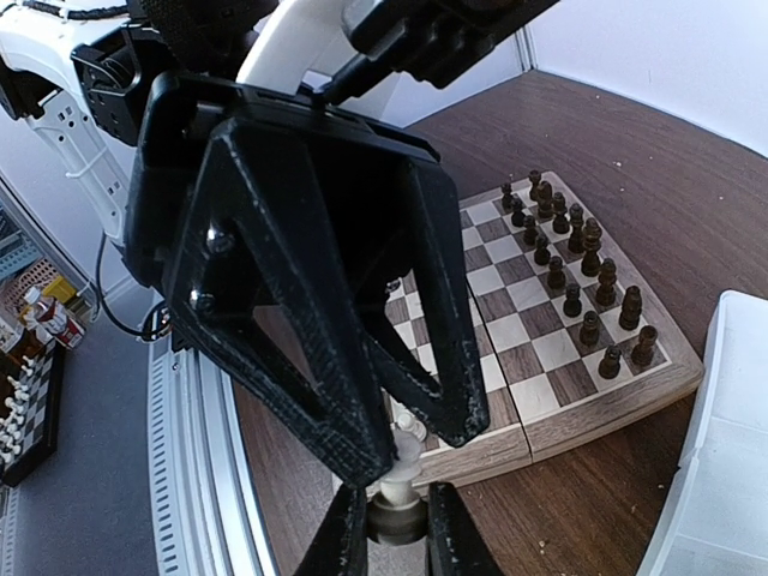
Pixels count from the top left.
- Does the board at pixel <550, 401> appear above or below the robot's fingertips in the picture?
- The board at pixel <550, 401> appears above the robot's fingertips in the picture.
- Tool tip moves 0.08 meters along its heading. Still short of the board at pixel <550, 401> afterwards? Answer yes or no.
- Yes
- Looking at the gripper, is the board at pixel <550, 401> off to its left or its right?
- Easy: right.
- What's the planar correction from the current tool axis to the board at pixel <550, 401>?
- Move 0.109 meters to the right and 0.092 meters down.
